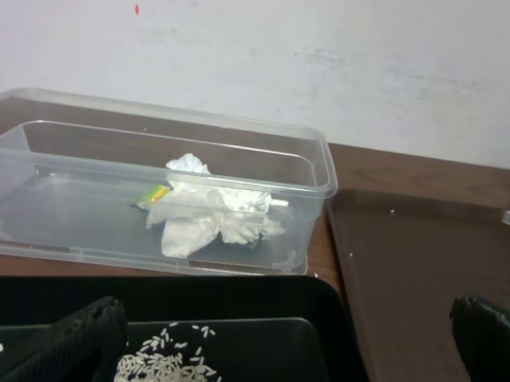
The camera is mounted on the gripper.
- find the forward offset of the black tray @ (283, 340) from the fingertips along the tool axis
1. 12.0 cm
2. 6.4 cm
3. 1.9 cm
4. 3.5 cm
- 1. 12.0 cm
